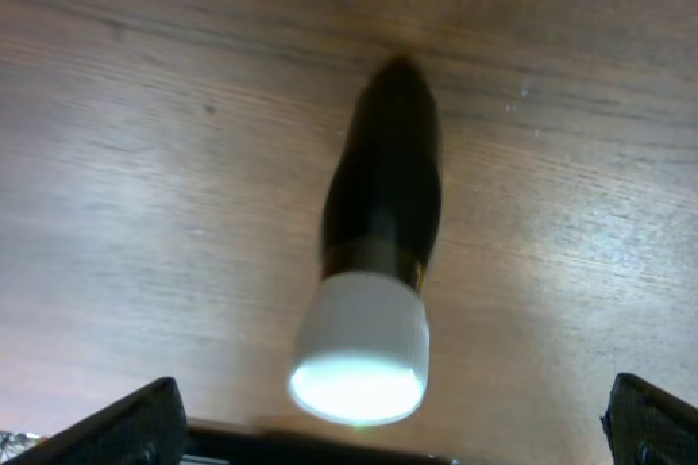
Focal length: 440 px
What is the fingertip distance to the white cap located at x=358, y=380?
1.2 cm.
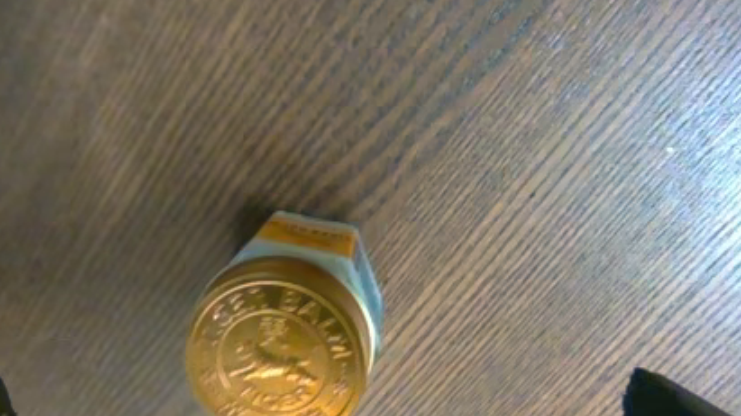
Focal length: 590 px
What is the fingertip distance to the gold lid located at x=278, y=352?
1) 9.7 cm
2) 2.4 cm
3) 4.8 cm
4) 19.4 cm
2
